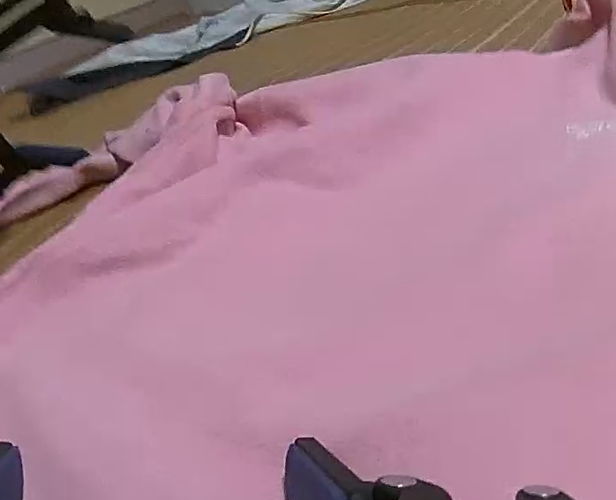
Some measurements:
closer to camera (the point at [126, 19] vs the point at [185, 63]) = point at [185, 63]
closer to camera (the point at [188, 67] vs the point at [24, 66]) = point at [188, 67]
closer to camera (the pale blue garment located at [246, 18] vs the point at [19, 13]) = point at [19, 13]
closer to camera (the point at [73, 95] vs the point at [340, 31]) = point at [340, 31]
